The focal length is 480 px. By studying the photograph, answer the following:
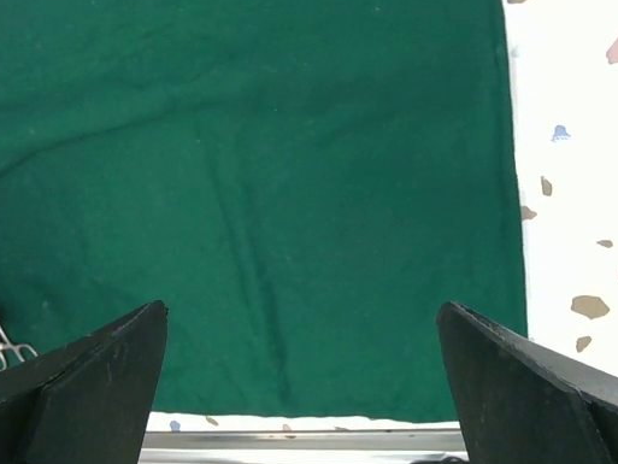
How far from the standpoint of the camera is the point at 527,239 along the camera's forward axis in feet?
0.891

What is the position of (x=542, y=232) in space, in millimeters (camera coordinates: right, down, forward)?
(132, 0, 268)

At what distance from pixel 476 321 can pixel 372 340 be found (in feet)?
0.696

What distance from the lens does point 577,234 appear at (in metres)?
0.263

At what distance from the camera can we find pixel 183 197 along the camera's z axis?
32.5cm

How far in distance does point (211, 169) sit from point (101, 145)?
8.3 cm

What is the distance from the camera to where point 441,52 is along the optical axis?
24.8 centimetres

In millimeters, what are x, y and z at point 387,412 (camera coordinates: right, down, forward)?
(58, 134, 344)

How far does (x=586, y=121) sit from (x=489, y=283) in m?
0.103

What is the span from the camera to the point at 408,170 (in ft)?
0.904

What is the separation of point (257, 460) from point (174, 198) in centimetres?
24.3

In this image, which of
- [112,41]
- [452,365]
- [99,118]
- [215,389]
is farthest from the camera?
[215,389]

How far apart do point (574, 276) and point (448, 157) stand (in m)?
0.101

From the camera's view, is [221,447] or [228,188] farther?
[221,447]

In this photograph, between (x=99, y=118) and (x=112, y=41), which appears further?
(x=99, y=118)

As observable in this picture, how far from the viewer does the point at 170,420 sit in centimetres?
41.9

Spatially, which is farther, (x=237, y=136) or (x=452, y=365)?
(x=237, y=136)

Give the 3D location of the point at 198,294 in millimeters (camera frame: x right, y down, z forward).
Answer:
(-83, 47, 352)

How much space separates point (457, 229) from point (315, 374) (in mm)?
152

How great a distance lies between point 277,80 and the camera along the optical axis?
0.908 ft

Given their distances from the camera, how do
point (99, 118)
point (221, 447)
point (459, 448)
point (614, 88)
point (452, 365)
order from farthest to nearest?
point (221, 447) > point (459, 448) > point (99, 118) > point (614, 88) > point (452, 365)

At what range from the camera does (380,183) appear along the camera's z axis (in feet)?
0.928

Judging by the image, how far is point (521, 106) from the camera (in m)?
0.248
